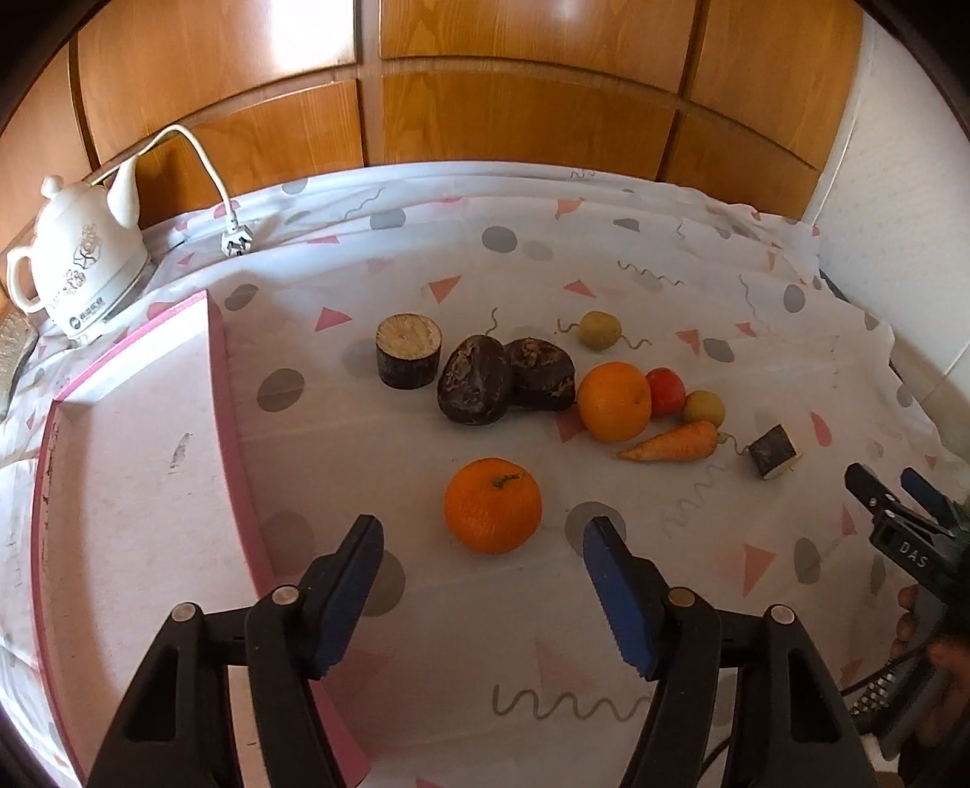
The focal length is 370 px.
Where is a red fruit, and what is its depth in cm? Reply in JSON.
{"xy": [665, 391], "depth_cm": 19.1}
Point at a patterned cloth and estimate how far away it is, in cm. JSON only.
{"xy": [485, 255], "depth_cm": 28.0}
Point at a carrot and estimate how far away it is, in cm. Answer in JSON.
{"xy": [670, 442], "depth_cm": 17.9}
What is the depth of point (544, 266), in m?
0.28
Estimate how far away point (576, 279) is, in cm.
27.5
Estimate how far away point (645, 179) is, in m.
0.40
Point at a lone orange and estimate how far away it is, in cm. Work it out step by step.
Pixel: (493, 504)
Endpoints: (457, 540), (527, 471)
Span in the image = sqrt((527 - 457)**2 + (540 - 471)**2) = 98 px
Real span ~ 3.8 cm
Depth = focal length * real span / span in the image = 370 * 3.8 / 98 = 14.3 cm
